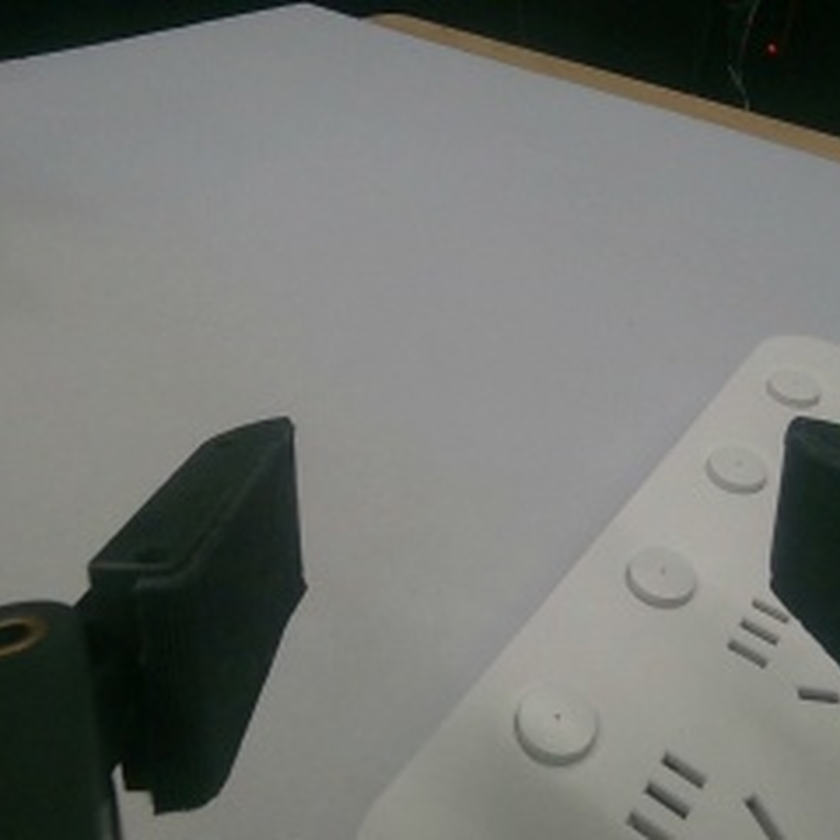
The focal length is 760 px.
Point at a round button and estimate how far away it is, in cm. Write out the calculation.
Position in the image: (554, 715)
Edge pixels: (518, 708), (590, 744)
Apparent size = sqrt((590 - 518)^2 + (744 - 708)^2) = 80 px
Real size ≈ 1.4 cm
Depth = focal length * real size / apparent size = 760 * 1.4 / 80 = 13.3 cm
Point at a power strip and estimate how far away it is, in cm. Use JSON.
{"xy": [663, 719], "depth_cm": 13.6}
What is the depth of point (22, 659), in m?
0.058
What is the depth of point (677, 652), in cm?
14.7
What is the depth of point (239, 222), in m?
0.353
